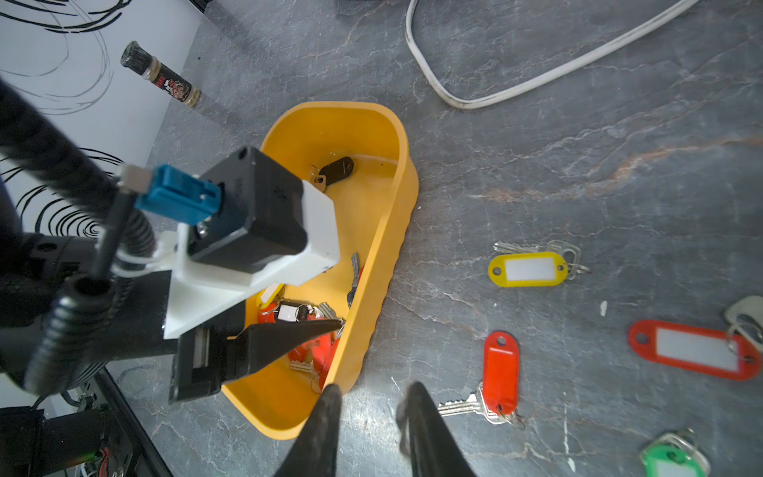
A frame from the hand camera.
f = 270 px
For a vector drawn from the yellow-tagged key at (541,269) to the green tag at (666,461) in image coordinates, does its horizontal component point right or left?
Right
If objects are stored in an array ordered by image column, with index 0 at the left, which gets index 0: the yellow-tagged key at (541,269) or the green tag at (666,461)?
The yellow-tagged key
